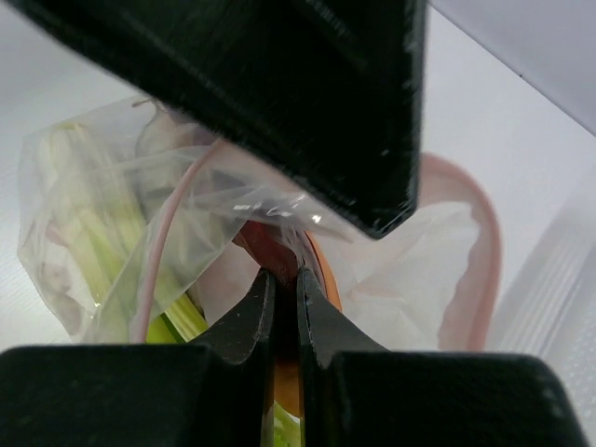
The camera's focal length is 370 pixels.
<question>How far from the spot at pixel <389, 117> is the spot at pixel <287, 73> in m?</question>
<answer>0.019 m.</answer>
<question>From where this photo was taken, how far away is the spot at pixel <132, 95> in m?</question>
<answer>0.351 m.</answer>
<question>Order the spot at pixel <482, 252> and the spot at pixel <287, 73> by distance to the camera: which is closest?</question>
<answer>The spot at pixel <287, 73>.</answer>
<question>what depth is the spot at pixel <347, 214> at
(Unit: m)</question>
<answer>0.076 m.</answer>
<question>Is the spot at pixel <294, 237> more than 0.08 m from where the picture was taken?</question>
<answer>Yes.</answer>
